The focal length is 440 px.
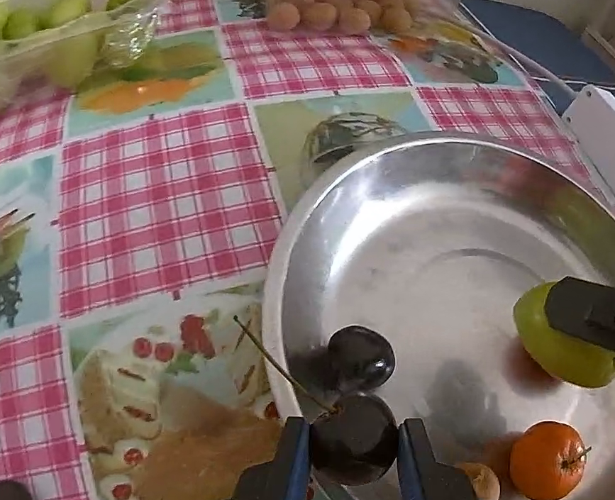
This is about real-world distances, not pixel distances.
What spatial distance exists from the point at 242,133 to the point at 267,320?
139 mm

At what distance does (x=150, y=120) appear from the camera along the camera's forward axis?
259 mm

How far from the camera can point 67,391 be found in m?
0.169

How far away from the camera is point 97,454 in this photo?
15.7 centimetres

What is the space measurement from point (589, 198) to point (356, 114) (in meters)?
0.157

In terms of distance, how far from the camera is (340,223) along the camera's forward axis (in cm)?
21.0

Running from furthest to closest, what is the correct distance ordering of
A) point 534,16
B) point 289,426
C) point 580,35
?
point 580,35 → point 534,16 → point 289,426

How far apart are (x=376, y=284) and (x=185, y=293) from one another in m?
0.092

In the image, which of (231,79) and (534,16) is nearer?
(231,79)

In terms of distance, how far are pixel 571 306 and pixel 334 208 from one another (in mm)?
116

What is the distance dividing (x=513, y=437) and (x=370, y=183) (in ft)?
0.474

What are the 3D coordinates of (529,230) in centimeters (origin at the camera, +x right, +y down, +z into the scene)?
(13.3, -1.5, 23.9)

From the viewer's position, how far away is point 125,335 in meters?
0.186

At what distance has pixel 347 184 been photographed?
20.8cm

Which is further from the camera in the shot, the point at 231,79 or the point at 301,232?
the point at 231,79

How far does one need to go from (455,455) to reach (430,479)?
105mm

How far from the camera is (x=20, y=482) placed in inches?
5.66

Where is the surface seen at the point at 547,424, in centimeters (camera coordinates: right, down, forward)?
(10.6, 7.4, 15.9)

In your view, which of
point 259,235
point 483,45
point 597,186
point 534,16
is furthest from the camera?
point 534,16

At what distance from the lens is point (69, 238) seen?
0.692ft

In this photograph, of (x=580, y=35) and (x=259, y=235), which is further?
(x=580, y=35)

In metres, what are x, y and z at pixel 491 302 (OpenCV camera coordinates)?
(0.097, 0.026, 0.214)

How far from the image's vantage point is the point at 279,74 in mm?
291
